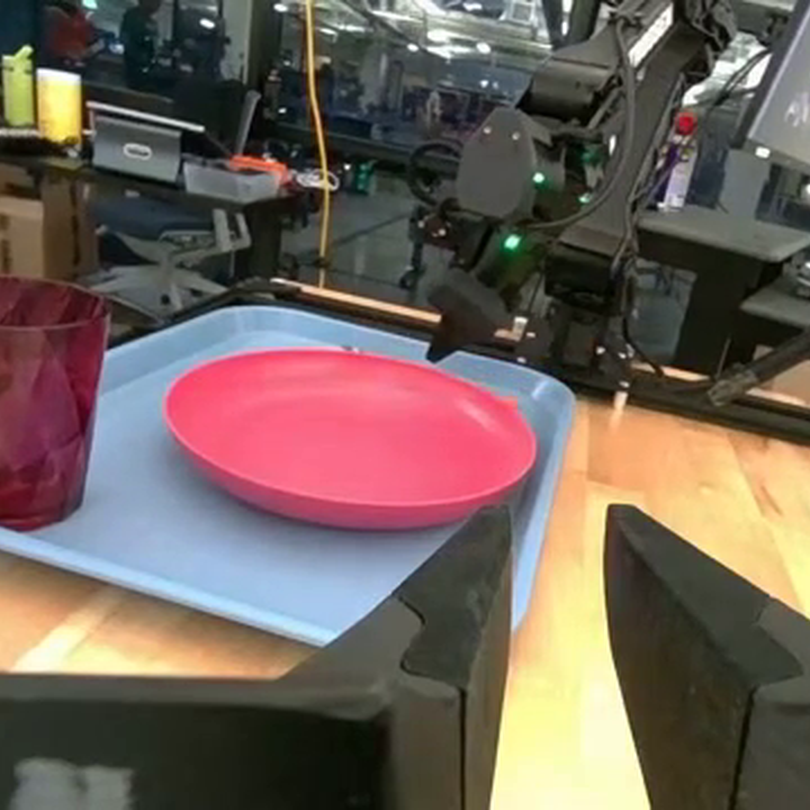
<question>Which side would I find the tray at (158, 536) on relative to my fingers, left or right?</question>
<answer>left</answer>
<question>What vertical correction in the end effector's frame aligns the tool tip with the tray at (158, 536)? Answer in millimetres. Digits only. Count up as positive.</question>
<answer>-146</answer>
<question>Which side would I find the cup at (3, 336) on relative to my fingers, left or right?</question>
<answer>left</answer>
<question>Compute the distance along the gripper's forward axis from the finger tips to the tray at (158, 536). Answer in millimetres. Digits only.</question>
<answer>257</answer>
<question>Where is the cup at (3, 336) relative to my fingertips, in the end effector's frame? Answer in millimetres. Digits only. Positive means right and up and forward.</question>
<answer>[-234, -25, 227]</answer>
